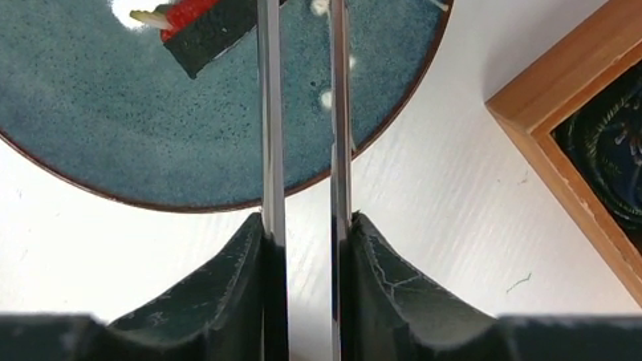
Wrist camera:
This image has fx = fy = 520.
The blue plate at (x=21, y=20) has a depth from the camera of twenty-one centimetres.
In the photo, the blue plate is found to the left of the gripper.
